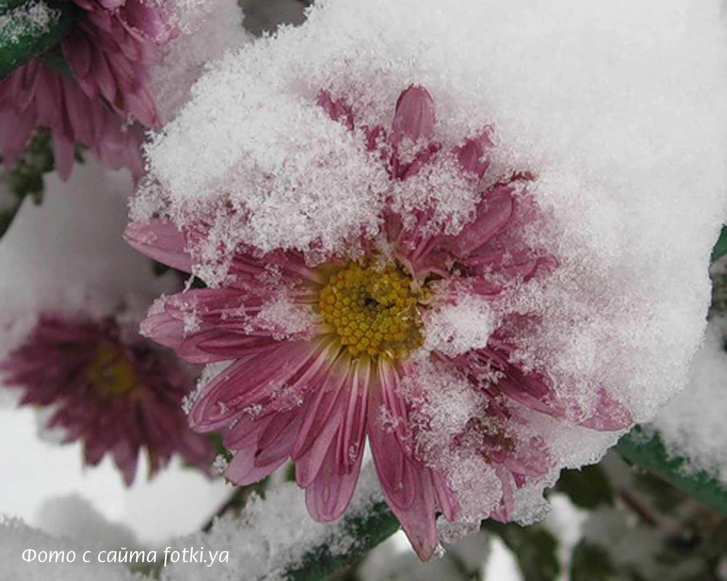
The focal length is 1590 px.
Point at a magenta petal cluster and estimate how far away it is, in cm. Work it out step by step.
Pixel: (372, 343)
Opposite edges: (143, 333), (619, 405)
Size in the image = sqrt((619 - 143)^2 + (405 - 333)^2) = 481 px
Actual size ≈ 6.0 cm
Distance = focal length * actual size / size in the image = 1590 * 6.0 / 481 = 19.8 cm
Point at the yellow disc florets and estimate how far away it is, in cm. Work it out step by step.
Pixel: (373, 310)
Opposite edges: (326, 285), (421, 338)
Size in the image = sqrt((421 - 326)^2 + (338 - 285)^2) = 109 px
Actual size ≈ 1.4 cm
Distance = focal length * actual size / size in the image = 1590 * 1.4 / 109 = 20.4 cm
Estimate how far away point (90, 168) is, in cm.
28.8
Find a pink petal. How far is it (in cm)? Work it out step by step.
Pixel: (388, 443)
Opposite edges: (379, 365), (400, 508)
Size in the image = sqrt((400 - 379)^2 + (508 - 365)^2) = 145 px
Actual size ≈ 1.8 cm
Distance = focal length * actual size / size in the image = 1590 * 1.8 / 145 = 19.7 cm
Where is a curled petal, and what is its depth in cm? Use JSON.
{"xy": [160, 242], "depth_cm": 19.6}
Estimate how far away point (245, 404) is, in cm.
19.6
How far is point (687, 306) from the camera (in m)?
0.19
